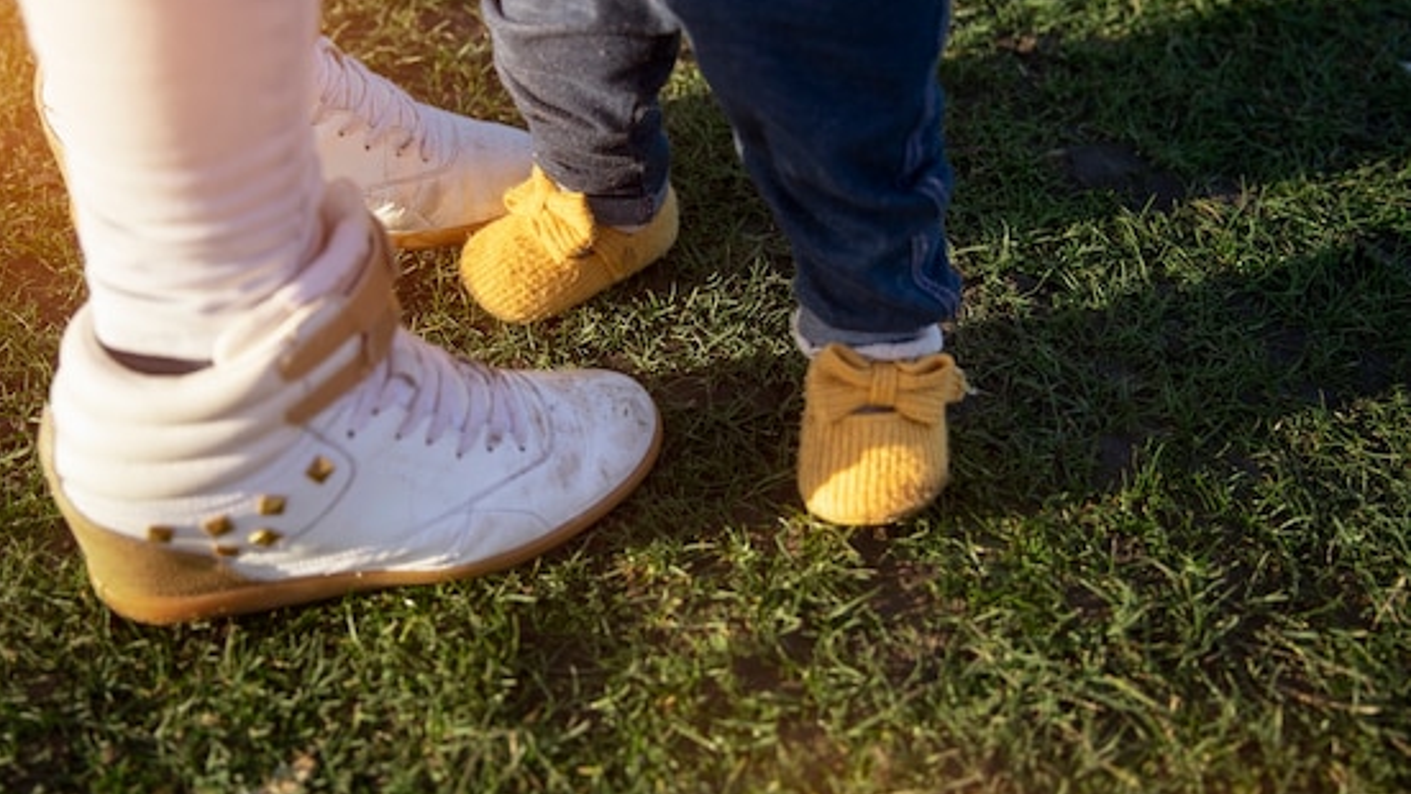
the ankle strap on sneaker at (344, 329) grasp width = 0.026m
the knitted yellow shoe at (554, 252) est. width = 0.070m
the white sneaker at (326, 454) camera depth = 0.985m
the sneaker sole at (236, 592) longest visible dimension = 0.234m
longest extent of the white sneaker at (326, 454) = 0.251m
